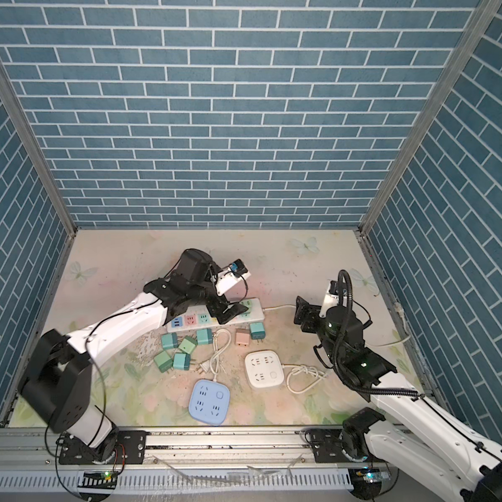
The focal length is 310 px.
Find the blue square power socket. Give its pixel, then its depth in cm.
(208, 403), 79.6 cm
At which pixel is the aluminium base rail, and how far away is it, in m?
(189, 460), 0.745 m
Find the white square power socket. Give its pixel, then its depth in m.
(264, 367), 0.857 m
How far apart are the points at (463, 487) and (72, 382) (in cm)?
60.6
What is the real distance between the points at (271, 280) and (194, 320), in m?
0.314
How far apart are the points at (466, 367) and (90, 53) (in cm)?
126.6
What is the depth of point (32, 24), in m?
0.751
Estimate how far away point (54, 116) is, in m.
0.922
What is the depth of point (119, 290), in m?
1.052
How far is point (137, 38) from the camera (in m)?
0.765
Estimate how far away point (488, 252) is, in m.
0.728
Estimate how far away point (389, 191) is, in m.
1.119
